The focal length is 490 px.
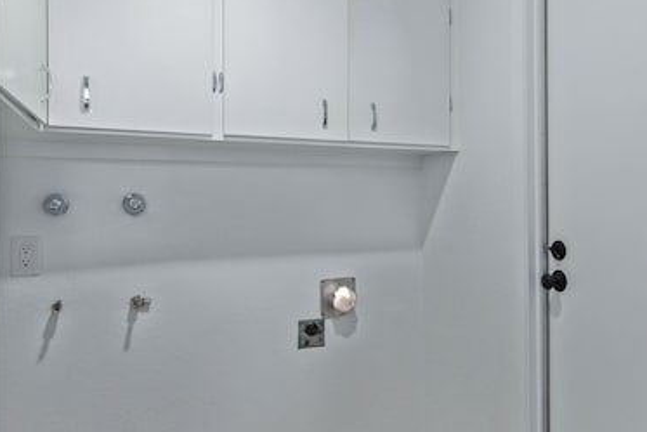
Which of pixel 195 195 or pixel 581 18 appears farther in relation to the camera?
pixel 195 195

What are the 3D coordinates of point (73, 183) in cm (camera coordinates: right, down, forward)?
(-87, -12, 190)

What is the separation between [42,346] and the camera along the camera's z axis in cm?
189

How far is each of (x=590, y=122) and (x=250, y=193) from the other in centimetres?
132

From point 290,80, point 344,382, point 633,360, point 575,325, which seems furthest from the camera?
point 344,382

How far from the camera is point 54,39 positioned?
63.0 inches

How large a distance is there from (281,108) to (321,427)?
136cm

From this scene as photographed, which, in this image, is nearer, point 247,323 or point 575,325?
point 575,325

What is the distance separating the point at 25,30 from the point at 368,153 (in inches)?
50.1

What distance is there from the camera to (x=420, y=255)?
2303 mm

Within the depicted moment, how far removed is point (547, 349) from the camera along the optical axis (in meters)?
1.60

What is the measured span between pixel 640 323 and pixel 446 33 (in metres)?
1.33

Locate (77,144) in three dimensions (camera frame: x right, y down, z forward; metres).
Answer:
(-0.86, -0.26, 1.89)

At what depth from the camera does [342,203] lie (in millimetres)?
2195

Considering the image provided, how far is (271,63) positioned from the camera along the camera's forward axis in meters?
1.78

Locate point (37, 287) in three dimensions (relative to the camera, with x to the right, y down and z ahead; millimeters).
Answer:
(-966, 240, 1880)

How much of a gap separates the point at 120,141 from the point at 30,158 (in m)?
0.29

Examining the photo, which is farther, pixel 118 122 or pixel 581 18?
pixel 118 122

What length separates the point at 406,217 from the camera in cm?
228

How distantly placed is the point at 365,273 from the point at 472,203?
2.00 ft

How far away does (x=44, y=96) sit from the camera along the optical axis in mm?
1563

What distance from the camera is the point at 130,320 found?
1.97m

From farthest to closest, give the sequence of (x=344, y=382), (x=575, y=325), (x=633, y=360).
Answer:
(x=344, y=382) → (x=575, y=325) → (x=633, y=360)
